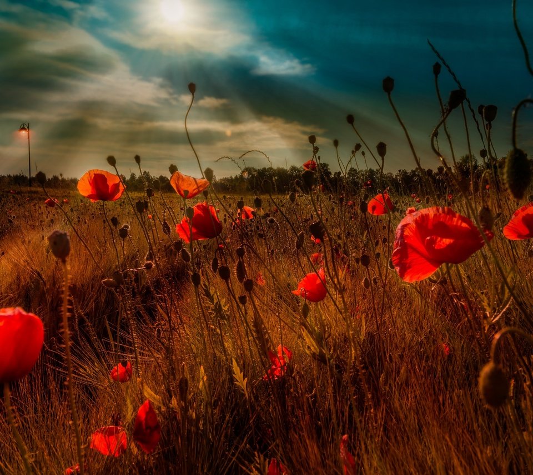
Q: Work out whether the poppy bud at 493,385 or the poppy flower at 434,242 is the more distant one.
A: the poppy flower
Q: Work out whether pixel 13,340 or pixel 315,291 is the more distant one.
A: pixel 315,291
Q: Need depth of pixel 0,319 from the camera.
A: approx. 38.9 cm
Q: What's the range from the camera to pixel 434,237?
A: approx. 44.4 cm
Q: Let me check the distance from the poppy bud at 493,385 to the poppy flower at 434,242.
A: approx. 15.4 cm
